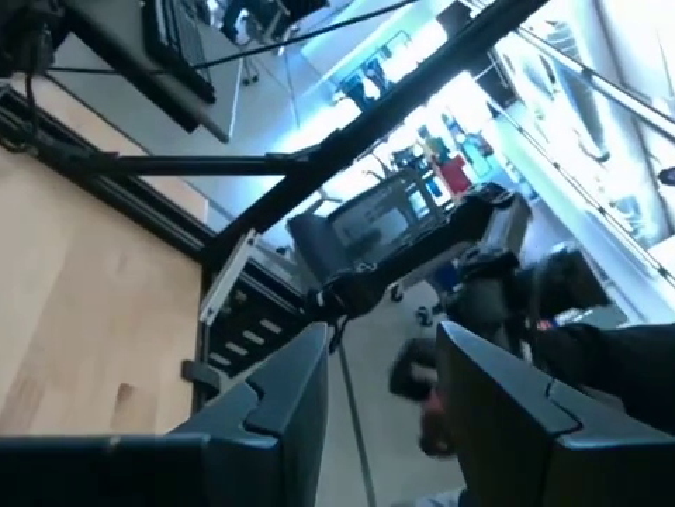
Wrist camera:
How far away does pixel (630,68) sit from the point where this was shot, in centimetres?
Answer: 442.0
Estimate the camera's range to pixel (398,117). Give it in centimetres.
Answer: 58.7
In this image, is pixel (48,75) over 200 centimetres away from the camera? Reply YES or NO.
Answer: NO.
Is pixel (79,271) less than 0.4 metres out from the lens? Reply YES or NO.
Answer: NO.
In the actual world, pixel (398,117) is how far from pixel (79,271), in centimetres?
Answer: 42.6
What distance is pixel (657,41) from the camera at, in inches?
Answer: 154.4
